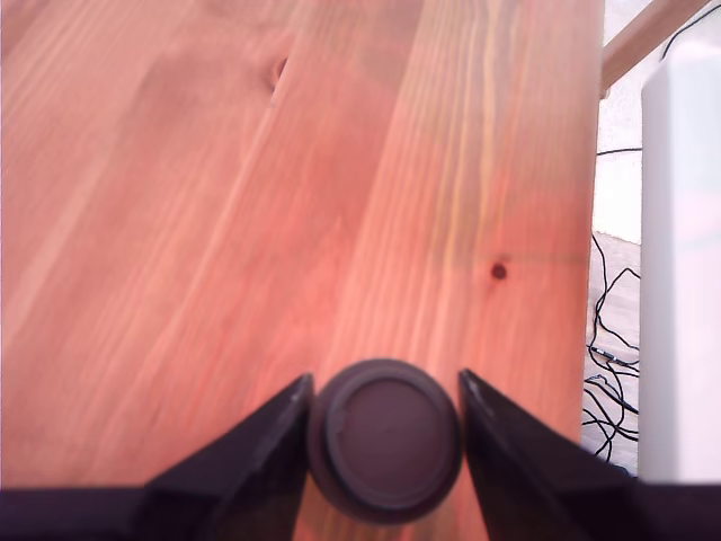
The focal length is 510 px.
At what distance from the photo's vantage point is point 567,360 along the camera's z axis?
17.2 centimetres

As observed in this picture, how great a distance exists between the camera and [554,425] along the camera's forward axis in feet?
0.533

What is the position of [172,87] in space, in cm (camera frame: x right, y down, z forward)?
(-7.1, -7.0, 19.1)

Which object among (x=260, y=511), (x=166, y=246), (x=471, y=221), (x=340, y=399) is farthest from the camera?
(x=471, y=221)

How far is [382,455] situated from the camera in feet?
0.357

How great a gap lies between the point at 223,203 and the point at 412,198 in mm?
68

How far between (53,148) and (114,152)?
0.063ft

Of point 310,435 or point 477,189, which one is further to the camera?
point 477,189

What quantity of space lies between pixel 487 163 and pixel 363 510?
141 millimetres

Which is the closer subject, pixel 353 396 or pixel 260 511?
pixel 260 511

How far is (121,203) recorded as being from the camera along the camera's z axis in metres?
0.169

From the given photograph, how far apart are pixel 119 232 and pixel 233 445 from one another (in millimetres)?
103

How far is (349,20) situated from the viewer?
22.0 cm

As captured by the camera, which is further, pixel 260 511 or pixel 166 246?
pixel 166 246

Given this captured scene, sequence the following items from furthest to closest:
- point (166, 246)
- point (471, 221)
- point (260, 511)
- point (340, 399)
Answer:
point (471, 221) > point (166, 246) > point (340, 399) > point (260, 511)

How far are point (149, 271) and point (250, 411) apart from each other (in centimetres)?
5.5

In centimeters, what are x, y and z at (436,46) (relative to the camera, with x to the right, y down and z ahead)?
(3.2, -10.0, 22.3)

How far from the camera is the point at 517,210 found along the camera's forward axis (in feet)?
0.637

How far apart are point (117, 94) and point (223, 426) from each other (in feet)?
0.413

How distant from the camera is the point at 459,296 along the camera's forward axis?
17.5cm

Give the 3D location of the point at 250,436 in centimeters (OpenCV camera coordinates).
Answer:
(-2.1, 3.0, 9.4)

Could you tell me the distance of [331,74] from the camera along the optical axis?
8.12 inches

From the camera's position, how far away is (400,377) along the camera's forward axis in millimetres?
115
